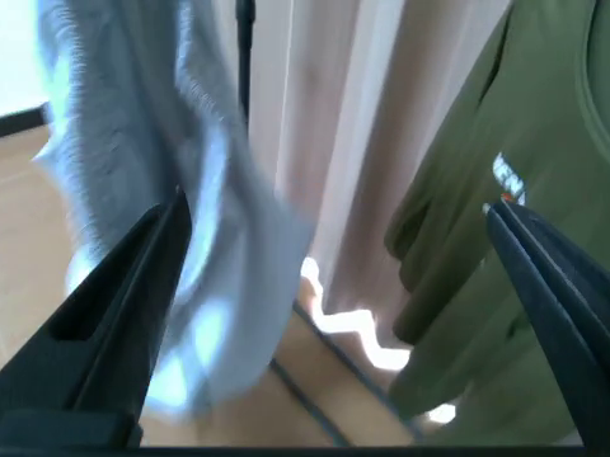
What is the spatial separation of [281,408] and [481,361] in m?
0.72

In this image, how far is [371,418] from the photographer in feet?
3.23

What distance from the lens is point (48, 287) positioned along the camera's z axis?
121.9 cm

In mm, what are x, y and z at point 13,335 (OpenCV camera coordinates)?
(-785, 289, 1112)

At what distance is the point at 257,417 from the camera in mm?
970

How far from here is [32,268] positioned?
1262 mm

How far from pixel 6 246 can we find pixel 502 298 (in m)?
1.49

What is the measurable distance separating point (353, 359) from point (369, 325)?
4.45 inches

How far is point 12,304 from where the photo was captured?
1.18m

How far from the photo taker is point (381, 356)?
1092 millimetres

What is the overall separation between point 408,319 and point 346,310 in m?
0.64

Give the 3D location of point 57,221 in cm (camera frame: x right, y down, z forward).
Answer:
(-83.2, -2.4, 139.5)

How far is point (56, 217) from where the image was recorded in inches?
55.44

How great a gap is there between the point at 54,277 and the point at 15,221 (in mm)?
309

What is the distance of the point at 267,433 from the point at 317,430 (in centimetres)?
11.5

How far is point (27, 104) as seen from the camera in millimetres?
1761

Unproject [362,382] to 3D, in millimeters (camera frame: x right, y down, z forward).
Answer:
(147, 391, 1042)

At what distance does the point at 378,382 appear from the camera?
1044mm
